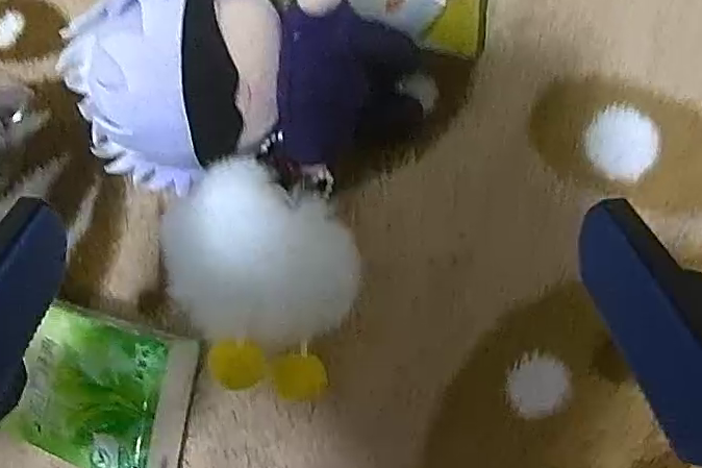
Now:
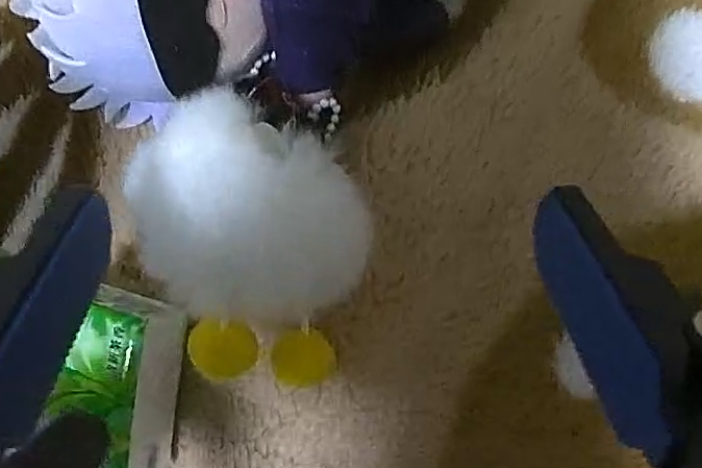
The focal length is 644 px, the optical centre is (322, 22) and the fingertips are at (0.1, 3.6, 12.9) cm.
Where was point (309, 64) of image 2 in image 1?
[313, 141]
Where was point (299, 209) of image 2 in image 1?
[308, 253]
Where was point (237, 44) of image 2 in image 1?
[256, 124]
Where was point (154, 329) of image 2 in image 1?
[175, 352]
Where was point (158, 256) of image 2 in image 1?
[186, 288]
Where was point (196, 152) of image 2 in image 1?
[227, 203]
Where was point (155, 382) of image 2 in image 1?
[172, 399]
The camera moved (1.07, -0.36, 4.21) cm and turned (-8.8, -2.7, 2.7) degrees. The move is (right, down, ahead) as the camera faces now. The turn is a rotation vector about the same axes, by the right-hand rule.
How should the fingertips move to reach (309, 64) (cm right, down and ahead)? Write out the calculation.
Same point in image 1: (313, 141)
Lens distortion: small
Corrected for the turn = (313, 141) rotated by (8.8, 2.7, -2.7) degrees = (347, 40)
Shift in x = 347 - 309 = 38 px
Pixels from centre = 347 - 322 = 25 px
Depth = (focal length * move right - pixels from centre * move ahead) / shift = (644 * 1.07 - 25 * 4.21) / 38 = (689.08 - 105.25) / 38 = 583.83 / 38 = 15.4 cm
Right of the camera = (x - centre x) * depth / focal length = (309 - 322) * 15.4 / 644 = -0.3 cm
Down from the camera = (y - centre y) * depth / focal length = (64 - 22) * 15.4 / 644 = 1.0 cm
Offset = (right, down, depth) - fingertips = (-0.3, 1.0, 15.4) - (0.1, 3.6, 12.9) = (-0.4, -2.6, 2.5) cm
Between the fingers? no
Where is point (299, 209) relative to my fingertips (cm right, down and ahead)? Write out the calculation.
Same point in image 1: (308, 253)
Lens distortion: too large to triangulate
Estimated depth: about 12.6 cm
Right of the camera = (x - centre x) * depth / focal length = (299 - 322) * 12.6 / 644 = -0.5 cm
Down from the camera = (y - centre y) * depth / focal length = (209 - 22) * 12.6 / 644 = 3.7 cm
Offset = (right, down, depth) - fingertips = (-0.5, 3.7, 12.6) - (0.1, 3.6, 12.9) = (-0.6, 0.1, -0.3) cm
Between the fingers? yes
